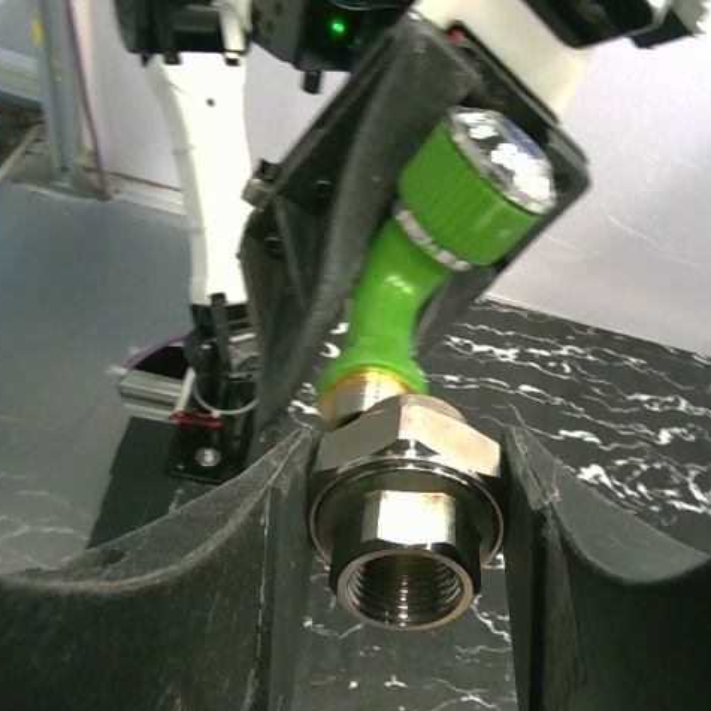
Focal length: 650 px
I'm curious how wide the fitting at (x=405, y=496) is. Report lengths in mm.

approximately 37 mm

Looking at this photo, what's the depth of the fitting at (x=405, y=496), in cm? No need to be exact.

approximately 12 cm

